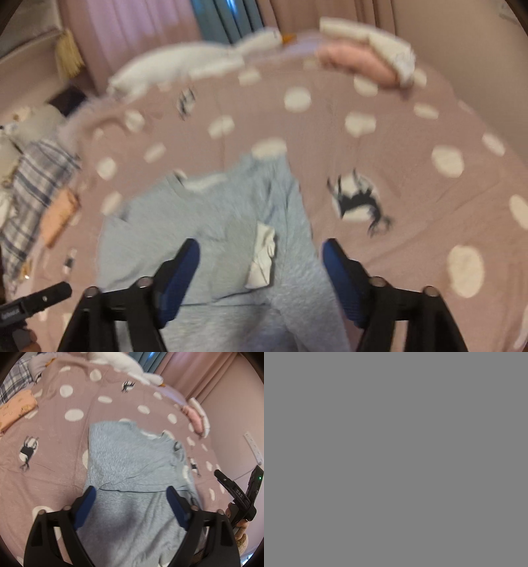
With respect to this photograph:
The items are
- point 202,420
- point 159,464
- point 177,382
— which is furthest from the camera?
point 177,382

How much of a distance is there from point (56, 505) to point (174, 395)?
4.000ft

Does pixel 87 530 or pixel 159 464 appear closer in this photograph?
pixel 87 530

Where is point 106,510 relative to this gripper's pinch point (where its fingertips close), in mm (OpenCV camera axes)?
(-49, 60, 38)

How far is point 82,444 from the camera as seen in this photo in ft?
0.76

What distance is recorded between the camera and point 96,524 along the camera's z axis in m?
0.14

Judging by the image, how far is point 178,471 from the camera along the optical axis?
0.29m

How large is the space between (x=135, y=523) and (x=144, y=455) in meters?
0.19

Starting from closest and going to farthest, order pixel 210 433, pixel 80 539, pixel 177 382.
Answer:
pixel 80 539, pixel 177 382, pixel 210 433

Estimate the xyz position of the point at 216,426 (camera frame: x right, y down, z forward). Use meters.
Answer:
(1.154, -0.468, 0.974)

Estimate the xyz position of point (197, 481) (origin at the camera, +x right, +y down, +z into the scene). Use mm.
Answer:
(270, 89, 348)

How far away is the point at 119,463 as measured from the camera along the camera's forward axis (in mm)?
242

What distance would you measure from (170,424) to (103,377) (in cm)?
45.0

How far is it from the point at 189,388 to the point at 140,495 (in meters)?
1.57

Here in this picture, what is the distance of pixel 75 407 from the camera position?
0.957 feet

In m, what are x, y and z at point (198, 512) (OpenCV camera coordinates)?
(0.054, 0.043, 0.062)

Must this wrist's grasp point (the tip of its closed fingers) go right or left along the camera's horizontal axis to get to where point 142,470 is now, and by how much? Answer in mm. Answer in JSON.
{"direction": "right", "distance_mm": 28}

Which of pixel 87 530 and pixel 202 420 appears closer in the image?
pixel 87 530

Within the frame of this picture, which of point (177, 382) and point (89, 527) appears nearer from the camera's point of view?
point (89, 527)

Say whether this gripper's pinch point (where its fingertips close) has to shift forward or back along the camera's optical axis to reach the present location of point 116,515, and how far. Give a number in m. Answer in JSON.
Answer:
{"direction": "forward", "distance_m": 0.041}

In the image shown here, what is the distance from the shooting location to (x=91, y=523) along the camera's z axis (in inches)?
5.61

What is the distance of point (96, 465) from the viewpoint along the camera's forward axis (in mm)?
208

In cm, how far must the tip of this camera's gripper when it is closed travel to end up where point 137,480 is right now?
10.8

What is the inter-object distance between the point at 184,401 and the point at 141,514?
4.222 ft

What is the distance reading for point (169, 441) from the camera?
15.67 inches

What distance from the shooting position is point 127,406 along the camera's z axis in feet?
1.39

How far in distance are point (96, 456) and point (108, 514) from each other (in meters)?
0.13
